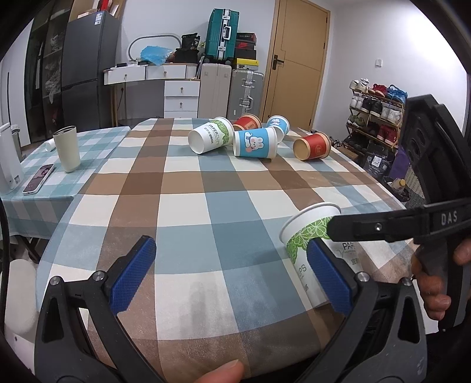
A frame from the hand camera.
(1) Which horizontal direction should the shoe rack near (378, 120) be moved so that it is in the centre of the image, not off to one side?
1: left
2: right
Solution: 1
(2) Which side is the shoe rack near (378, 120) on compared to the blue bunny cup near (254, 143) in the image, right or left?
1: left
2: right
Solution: 2
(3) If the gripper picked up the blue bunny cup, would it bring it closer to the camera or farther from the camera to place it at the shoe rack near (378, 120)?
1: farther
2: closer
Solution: 1
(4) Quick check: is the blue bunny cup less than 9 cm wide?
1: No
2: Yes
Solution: 2
